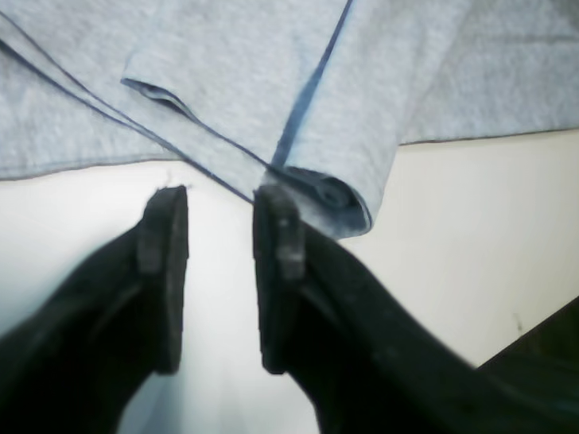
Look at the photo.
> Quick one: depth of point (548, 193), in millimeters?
It's 283 millimeters away.
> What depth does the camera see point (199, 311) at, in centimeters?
That's 19.4 centimeters.
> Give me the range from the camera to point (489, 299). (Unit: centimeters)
The camera is 25.9 centimeters from point (489, 299).
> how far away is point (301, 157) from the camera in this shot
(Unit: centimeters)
Approximately 19.0 centimeters.
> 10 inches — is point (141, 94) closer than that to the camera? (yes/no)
yes
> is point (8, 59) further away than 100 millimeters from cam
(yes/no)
yes
